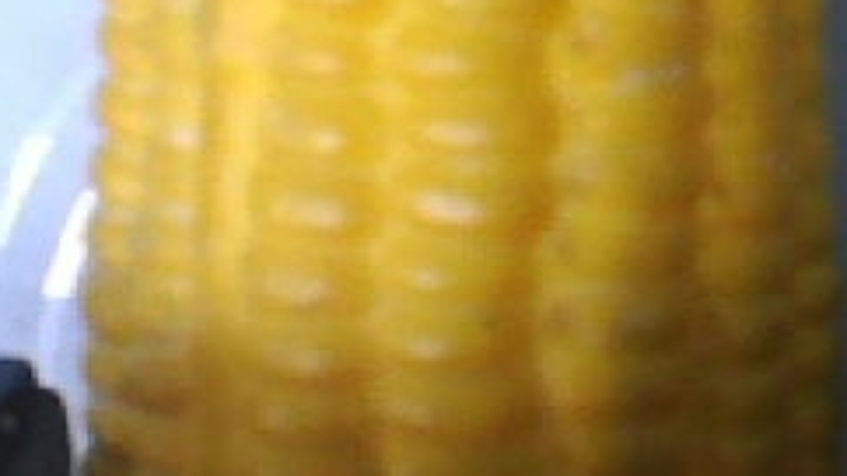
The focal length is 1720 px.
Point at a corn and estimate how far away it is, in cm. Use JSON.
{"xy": [467, 260], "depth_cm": 9.2}
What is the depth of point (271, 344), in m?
0.094
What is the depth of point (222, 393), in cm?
9.6
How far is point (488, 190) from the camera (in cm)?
9.2
